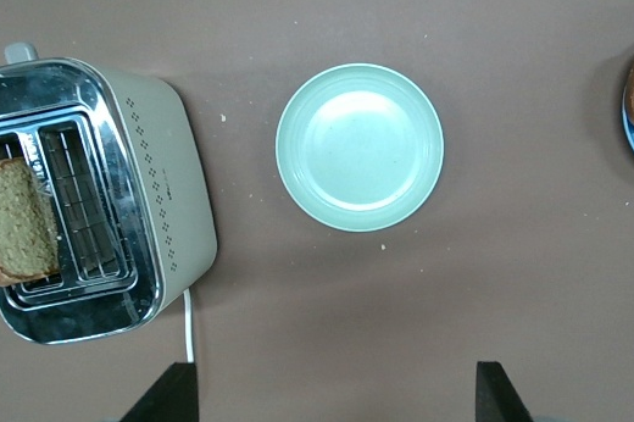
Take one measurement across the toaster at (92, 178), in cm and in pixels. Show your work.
True size ≈ 24.3 cm
Endpoints: (76, 60), (113, 333)
Apparent size = √((113 − 76)² + (333 − 60)²) = 275 px
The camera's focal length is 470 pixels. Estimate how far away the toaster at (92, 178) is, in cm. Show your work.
Distance from the camera = focal length × true size ÷ apparent size = 470 × 24.3 ÷ 275 = 41.5 cm
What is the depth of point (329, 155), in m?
0.579
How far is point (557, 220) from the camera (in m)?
0.598
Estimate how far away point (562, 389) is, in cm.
63.0
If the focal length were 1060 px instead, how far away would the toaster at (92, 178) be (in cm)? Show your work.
Distance from the camera = focal length × true size ÷ apparent size = 1060 × 24.3 ÷ 275 = 93.7 cm
